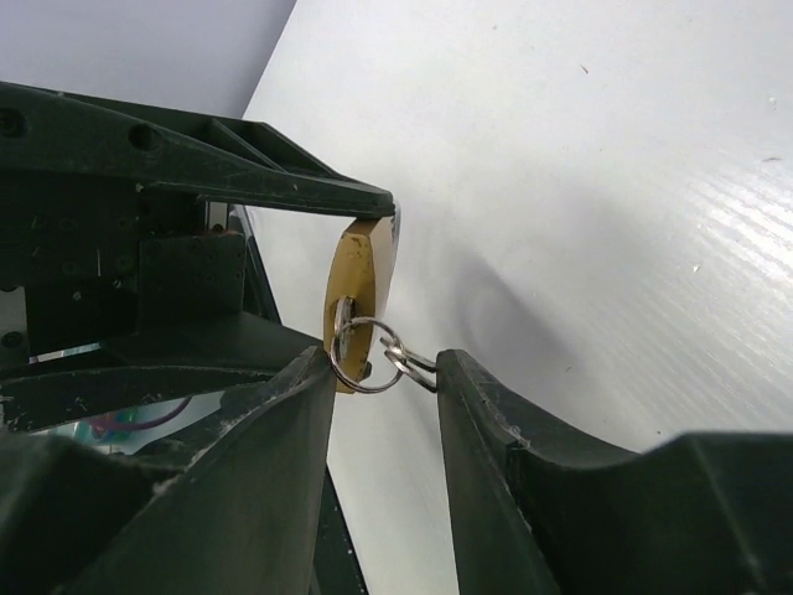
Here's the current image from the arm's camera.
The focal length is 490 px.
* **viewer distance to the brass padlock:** 15 cm
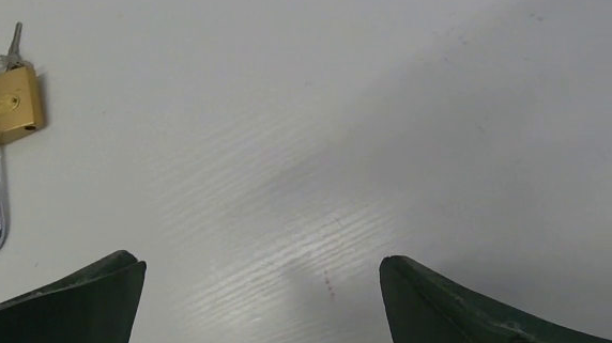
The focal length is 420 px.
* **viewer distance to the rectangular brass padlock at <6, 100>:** 30 cm
